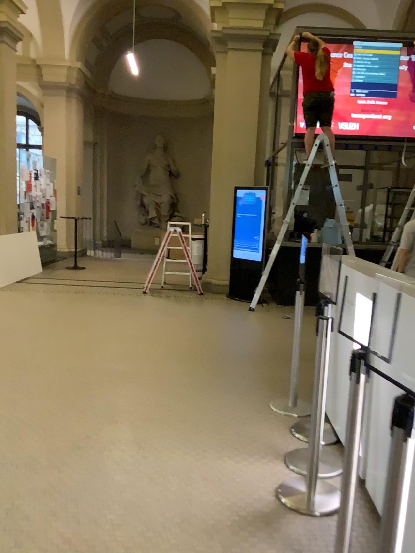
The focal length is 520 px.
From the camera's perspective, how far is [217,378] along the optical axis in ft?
14.7

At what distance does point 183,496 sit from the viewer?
8.69 ft

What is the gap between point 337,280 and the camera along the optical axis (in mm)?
3154

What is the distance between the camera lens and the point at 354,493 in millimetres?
2617

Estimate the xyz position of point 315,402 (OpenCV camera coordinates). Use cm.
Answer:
(74, 87, 354)

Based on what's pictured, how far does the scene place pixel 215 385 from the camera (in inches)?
169

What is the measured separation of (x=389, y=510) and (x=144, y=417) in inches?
91.6

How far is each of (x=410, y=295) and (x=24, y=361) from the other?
3734 millimetres

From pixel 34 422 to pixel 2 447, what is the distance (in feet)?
1.17

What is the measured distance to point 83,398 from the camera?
3.89 meters

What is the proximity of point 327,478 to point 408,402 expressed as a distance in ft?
5.44

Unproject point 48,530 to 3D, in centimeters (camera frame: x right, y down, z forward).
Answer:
(-72, 115, 234)

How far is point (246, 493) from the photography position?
2707 millimetres

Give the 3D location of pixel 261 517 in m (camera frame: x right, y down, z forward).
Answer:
(0.26, 1.17, 2.50)

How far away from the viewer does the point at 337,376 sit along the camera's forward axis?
137 inches

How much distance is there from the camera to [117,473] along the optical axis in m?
2.83
